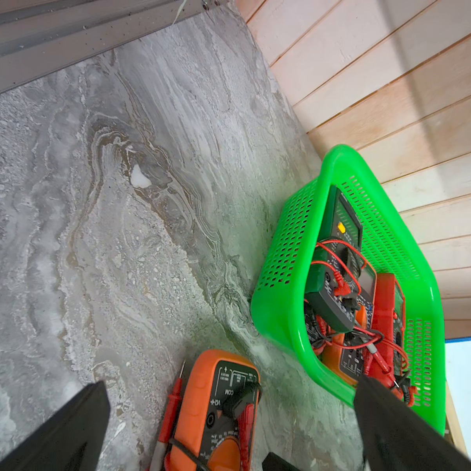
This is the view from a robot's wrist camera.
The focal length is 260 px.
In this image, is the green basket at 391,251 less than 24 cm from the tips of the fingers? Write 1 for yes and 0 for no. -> 0
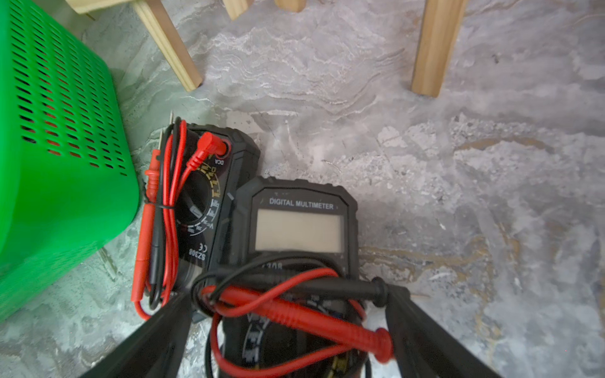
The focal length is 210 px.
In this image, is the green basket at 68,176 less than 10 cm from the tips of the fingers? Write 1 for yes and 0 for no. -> 0
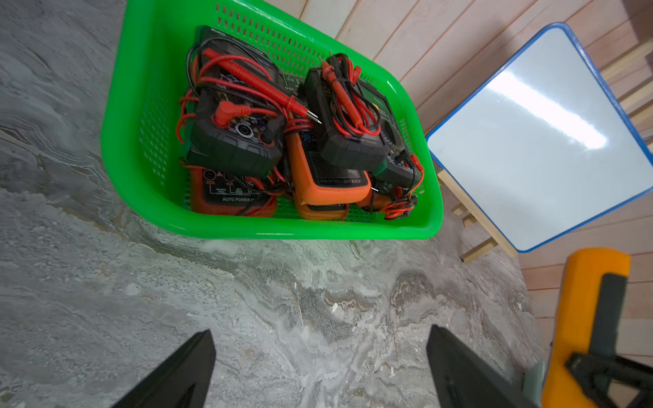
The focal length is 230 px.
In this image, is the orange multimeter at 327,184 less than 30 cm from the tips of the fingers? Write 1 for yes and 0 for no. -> 1
